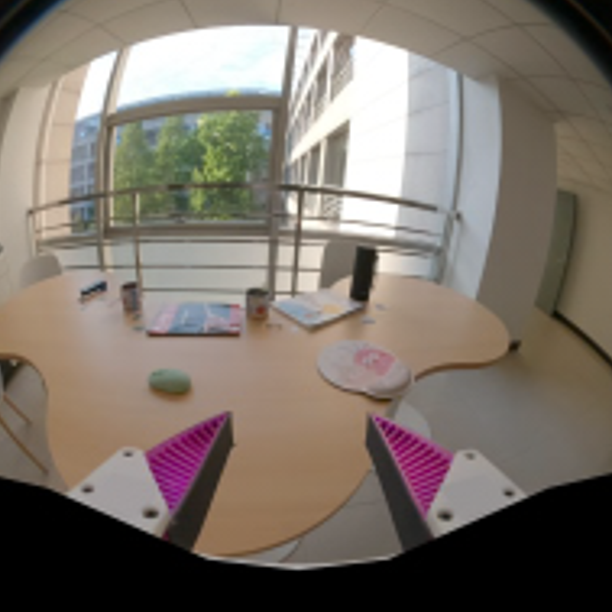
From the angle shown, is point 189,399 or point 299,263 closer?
point 189,399

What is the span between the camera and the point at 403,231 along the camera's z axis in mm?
2387

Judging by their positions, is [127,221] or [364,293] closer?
[364,293]

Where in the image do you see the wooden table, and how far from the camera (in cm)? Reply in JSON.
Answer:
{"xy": [260, 390], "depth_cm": 58.1}

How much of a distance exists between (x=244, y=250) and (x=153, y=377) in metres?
1.721

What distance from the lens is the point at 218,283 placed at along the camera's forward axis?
221.4 cm

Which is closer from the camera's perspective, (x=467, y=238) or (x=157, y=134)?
(x=157, y=134)

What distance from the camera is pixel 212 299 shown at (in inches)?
88.71

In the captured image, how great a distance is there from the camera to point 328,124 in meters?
2.346

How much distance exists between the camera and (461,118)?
1.840m

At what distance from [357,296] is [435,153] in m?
2.262

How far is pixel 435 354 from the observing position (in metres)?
0.771

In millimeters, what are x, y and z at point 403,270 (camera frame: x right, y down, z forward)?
(893, -330, 2490)

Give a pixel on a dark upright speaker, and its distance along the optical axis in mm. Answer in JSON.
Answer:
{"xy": [361, 273], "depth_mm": 1059}

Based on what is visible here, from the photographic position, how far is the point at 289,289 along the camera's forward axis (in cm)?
231.5

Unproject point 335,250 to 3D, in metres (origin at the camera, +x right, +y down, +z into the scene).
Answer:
(0.187, -0.352, 1.785)

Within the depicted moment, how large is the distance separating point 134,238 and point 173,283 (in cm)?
52.0

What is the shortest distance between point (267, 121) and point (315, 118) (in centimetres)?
74.8

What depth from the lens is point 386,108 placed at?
2.672 meters
